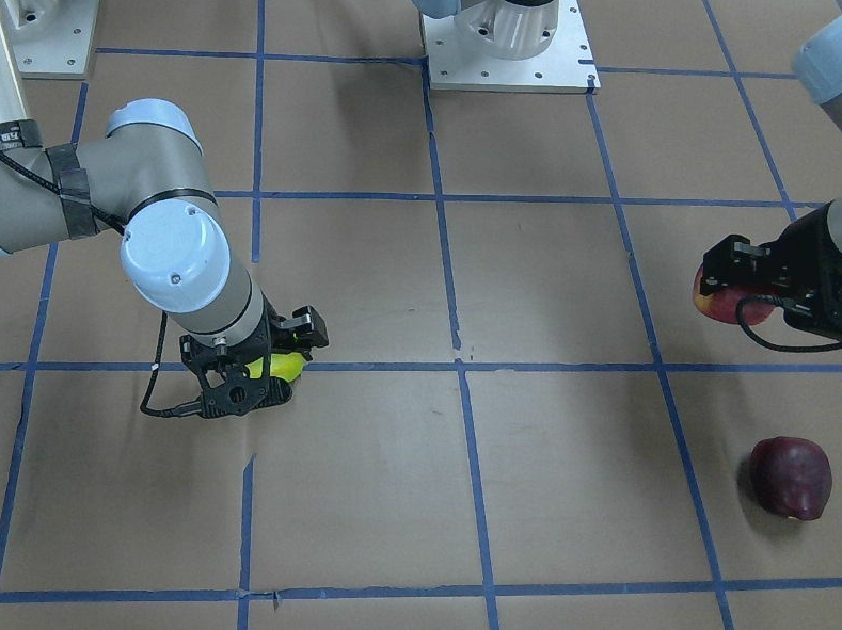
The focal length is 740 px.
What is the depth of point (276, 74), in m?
1.080
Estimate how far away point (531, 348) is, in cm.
88.1
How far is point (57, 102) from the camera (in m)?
1.036
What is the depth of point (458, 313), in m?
0.898
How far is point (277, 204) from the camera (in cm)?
95.7
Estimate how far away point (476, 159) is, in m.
1.022
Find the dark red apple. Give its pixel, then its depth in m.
(793, 475), 0.751 m
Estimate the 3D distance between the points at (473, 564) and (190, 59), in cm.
76.6
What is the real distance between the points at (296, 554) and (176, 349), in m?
0.264
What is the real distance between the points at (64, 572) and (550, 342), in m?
0.589
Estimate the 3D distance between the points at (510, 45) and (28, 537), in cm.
88.7
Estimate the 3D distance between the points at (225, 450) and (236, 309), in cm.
25.1
